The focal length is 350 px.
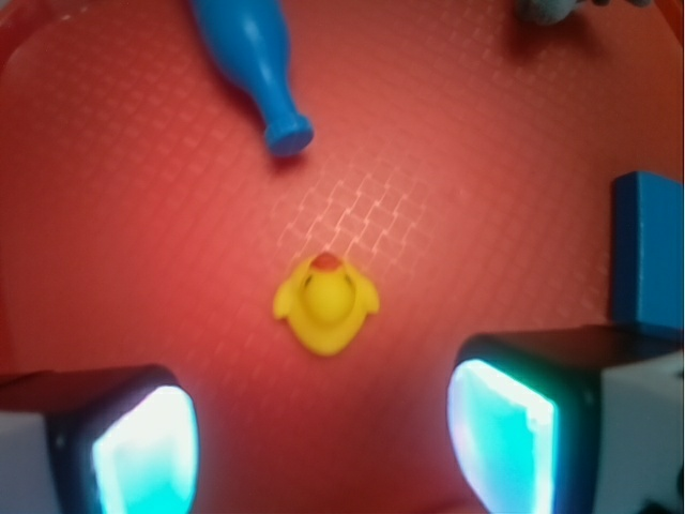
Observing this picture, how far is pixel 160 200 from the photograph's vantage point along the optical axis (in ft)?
0.449

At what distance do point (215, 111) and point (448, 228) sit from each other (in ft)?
0.341

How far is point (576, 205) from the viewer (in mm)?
139

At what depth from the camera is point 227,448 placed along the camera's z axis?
0.415 ft

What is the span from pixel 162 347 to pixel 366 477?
0.090m

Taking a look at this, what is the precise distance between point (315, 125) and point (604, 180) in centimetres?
12.3

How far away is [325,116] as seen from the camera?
0.141 meters

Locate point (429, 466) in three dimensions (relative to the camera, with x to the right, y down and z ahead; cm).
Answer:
(3.9, 7.6, 12.7)

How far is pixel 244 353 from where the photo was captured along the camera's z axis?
131 mm

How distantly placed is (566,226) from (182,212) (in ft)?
0.503

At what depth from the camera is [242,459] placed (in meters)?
0.126

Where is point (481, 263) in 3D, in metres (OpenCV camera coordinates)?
(0.060, 0.001, 0.136)

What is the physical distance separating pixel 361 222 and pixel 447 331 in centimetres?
5.3

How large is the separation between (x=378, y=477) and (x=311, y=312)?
0.067 m

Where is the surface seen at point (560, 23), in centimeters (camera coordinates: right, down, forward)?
(10.7, -10.9, 14.7)

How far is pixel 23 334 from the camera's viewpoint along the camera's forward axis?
0.129 m

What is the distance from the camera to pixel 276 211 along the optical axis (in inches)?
5.40

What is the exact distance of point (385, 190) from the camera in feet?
0.456
